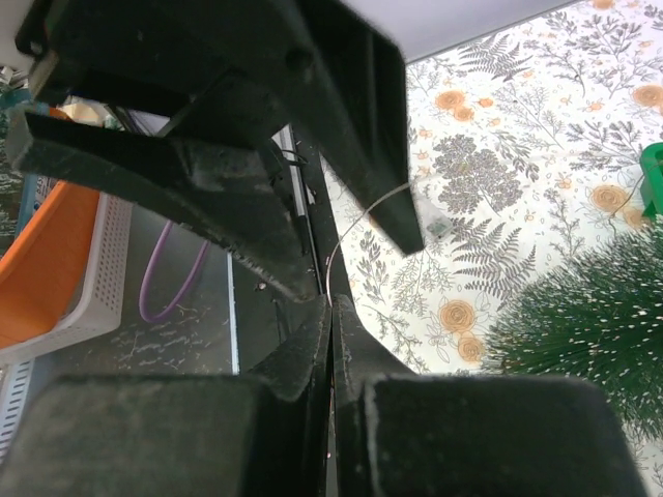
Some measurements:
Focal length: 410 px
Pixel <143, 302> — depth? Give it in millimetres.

613 mm.

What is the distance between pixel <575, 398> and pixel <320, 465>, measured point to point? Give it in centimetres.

4.6 cm.

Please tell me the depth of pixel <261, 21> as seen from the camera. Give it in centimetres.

10.0 cm.

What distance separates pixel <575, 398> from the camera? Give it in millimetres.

32 mm.

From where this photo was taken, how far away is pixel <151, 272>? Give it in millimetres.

638 mm.

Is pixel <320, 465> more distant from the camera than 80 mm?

Nope.

